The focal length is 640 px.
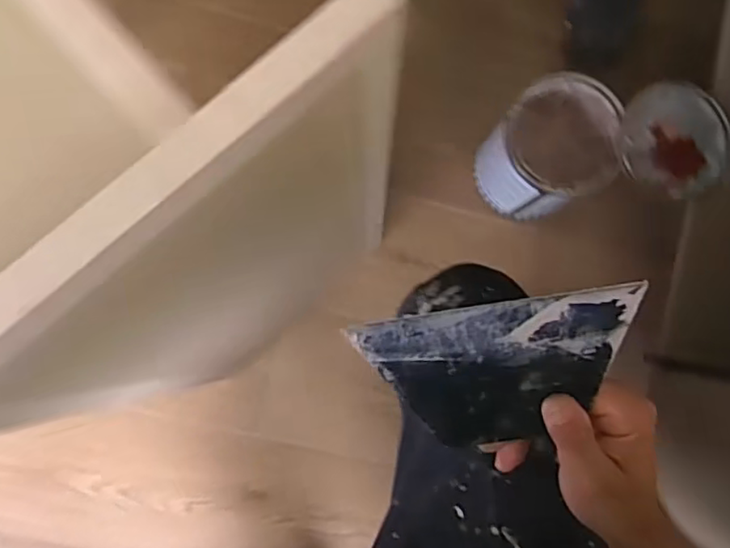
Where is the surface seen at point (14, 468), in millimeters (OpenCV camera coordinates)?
(-482, 270, 941)

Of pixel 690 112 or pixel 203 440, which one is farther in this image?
pixel 203 440

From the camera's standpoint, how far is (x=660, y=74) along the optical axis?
929 mm

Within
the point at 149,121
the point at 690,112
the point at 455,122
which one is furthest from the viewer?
the point at 455,122

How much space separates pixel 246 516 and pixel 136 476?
16.7 centimetres

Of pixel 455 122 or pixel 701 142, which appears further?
pixel 455 122

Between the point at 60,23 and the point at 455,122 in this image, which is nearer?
the point at 60,23

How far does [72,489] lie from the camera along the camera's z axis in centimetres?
94.8

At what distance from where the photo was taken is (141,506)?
95.5cm

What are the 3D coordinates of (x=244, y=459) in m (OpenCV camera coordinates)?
(-0.176, 0.275, 0.970)

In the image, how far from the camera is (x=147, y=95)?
1.085 feet

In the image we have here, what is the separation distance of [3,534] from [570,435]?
92.0 centimetres

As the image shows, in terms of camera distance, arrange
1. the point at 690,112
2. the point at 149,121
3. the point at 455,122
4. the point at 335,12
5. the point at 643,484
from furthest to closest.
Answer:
1. the point at 455,122
2. the point at 690,112
3. the point at 643,484
4. the point at 149,121
5. the point at 335,12

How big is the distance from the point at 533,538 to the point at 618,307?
303 mm

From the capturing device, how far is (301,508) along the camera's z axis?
3.207 feet

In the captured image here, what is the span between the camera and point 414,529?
22.68 inches

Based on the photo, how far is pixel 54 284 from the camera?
283mm

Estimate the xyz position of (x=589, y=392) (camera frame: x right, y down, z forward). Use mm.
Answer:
(124, 65, 340)

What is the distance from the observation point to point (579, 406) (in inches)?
13.38

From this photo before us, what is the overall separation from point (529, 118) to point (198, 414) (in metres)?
0.643

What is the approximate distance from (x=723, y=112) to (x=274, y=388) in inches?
29.12

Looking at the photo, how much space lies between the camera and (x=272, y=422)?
977 mm

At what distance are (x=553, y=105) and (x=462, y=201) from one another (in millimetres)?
198
